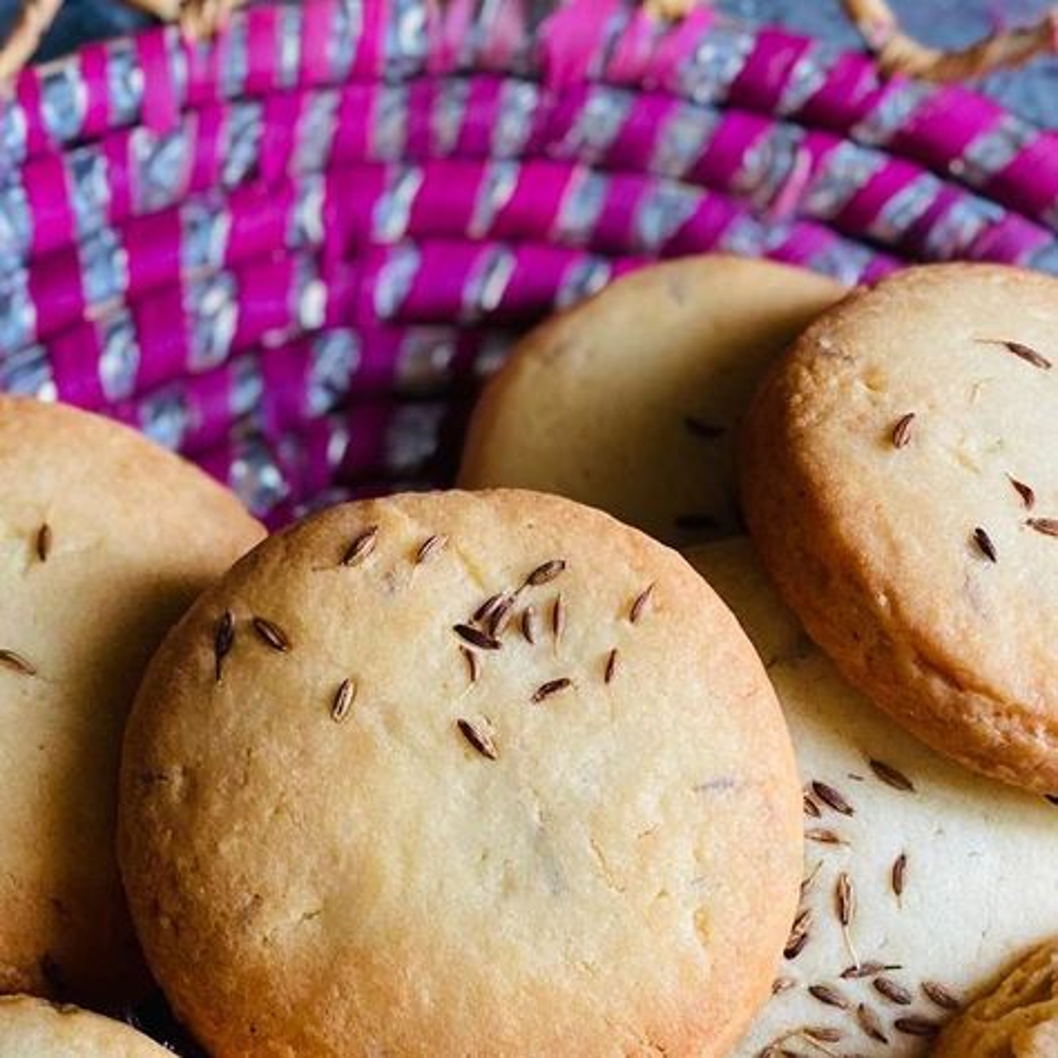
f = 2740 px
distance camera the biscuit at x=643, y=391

11.0 inches

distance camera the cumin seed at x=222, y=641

9.2 inches

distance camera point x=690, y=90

11.9 inches

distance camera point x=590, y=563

9.4 inches

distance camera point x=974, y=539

9.6 inches

